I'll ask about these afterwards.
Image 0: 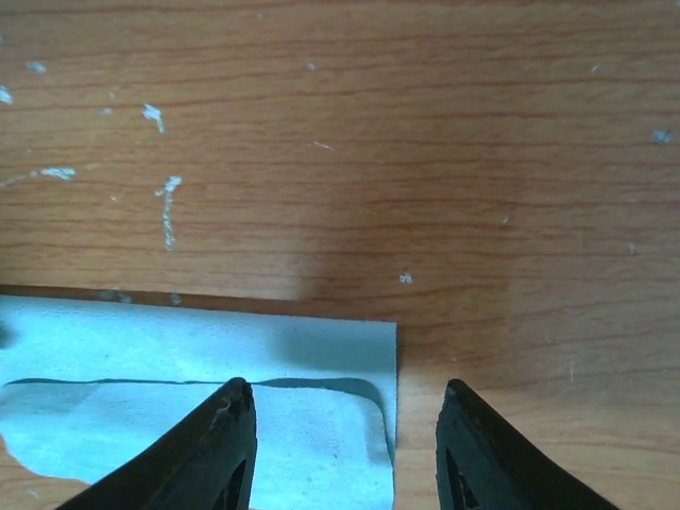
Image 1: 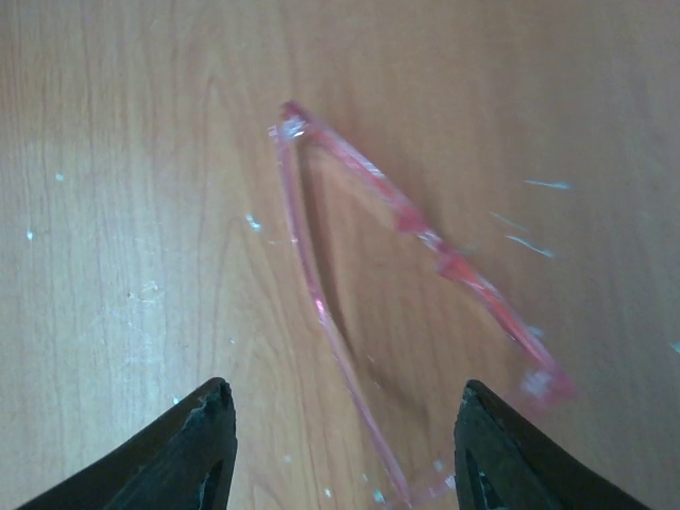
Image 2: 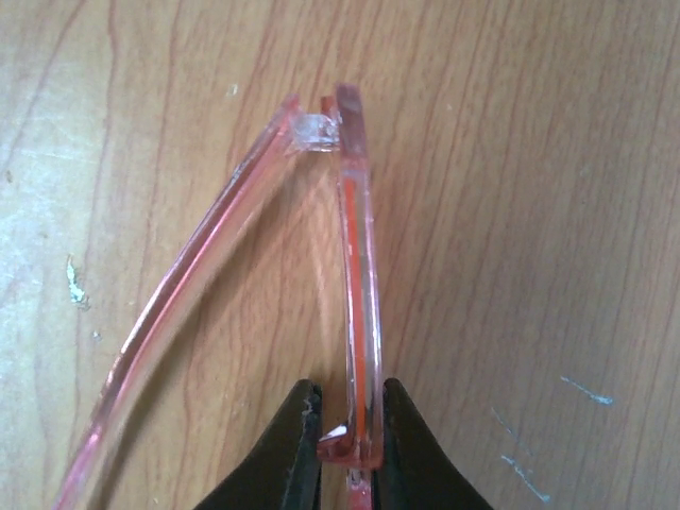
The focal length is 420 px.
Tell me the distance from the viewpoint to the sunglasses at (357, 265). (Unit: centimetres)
10.2 centimetres
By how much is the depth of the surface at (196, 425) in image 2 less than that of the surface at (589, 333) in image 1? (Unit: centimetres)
8.6 centimetres
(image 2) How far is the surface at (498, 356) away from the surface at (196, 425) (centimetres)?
7.8 centimetres
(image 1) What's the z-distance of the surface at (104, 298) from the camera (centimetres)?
17.0 centimetres
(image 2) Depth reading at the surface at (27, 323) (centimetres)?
8.7 centimetres
